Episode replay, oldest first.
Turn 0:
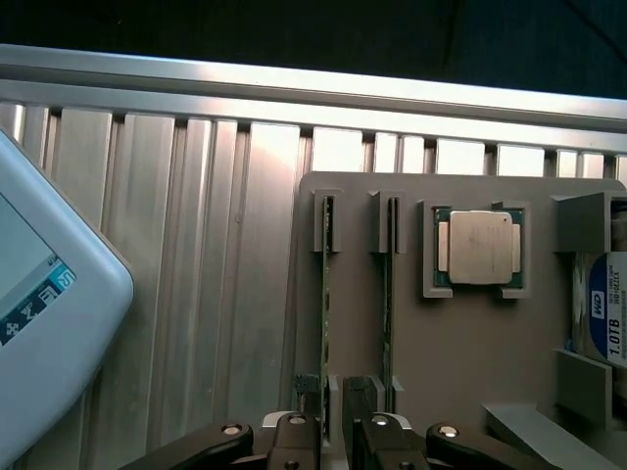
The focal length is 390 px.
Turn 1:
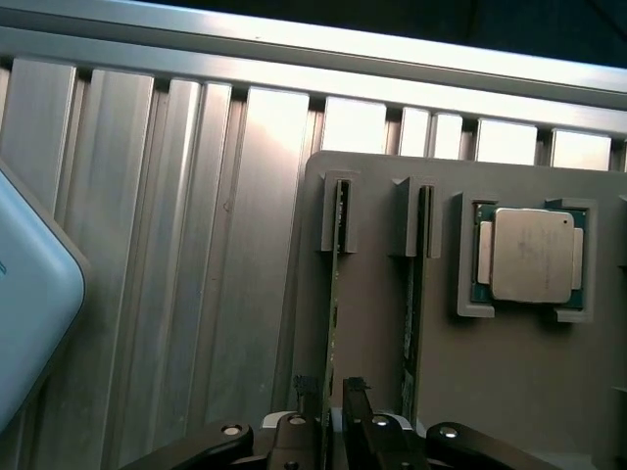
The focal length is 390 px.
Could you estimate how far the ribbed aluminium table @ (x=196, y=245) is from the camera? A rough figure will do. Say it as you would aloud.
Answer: Twenty centimetres.
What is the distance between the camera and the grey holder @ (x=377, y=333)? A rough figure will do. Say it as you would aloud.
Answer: Nineteen centimetres.
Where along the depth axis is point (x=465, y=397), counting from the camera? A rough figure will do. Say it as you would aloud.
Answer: Nineteen centimetres.
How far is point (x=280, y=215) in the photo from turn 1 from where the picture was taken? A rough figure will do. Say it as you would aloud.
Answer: Twenty centimetres.
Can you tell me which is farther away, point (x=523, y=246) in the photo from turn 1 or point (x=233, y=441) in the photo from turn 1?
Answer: Point (x=523, y=246) in the photo from turn 1.
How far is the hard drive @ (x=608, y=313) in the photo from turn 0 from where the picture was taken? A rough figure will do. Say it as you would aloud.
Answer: Twenty-one centimetres.
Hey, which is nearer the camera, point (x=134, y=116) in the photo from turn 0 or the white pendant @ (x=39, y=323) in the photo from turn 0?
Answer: The white pendant @ (x=39, y=323) in the photo from turn 0.
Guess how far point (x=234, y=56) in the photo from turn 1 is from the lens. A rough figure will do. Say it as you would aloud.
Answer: Twenty centimetres.
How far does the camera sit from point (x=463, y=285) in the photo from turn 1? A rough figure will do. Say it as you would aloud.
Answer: Eighteen centimetres.
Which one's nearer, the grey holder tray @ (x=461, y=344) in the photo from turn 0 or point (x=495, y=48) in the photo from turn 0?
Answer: The grey holder tray @ (x=461, y=344) in the photo from turn 0.
